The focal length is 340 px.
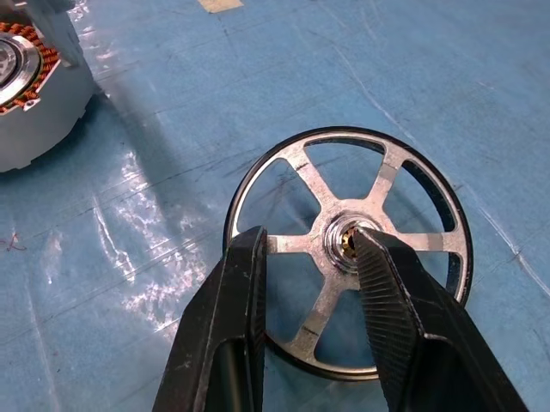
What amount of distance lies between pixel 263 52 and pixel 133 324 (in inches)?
6.39

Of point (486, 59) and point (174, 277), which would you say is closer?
point (174, 277)

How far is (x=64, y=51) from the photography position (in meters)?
0.117

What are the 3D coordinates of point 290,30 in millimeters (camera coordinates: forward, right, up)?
(212, 12, 112)

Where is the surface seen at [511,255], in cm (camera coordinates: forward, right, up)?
(14.2, 10.1, -2.0)

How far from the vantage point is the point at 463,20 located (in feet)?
0.734

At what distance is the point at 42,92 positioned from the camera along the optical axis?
0.437 ft

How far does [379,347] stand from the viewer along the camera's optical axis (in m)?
0.079

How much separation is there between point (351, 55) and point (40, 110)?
0.540 ft

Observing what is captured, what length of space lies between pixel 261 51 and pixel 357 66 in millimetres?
57

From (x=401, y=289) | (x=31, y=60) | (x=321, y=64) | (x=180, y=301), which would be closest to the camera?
(x=401, y=289)

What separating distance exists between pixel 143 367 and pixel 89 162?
0.095 meters

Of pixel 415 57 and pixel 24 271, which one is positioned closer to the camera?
pixel 24 271

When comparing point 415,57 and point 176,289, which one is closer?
point 176,289

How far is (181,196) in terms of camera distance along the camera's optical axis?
15.0 cm

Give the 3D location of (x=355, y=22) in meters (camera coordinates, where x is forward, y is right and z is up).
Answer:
(0.218, 0.054, 0.121)

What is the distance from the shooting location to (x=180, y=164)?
15.8cm

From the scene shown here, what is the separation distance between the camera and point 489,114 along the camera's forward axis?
0.181m

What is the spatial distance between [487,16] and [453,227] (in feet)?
0.668

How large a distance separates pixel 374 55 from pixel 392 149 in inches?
4.85

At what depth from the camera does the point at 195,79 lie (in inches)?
7.40

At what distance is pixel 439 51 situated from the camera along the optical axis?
207 mm

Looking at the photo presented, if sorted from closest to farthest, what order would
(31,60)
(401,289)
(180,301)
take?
(401,289)
(180,301)
(31,60)
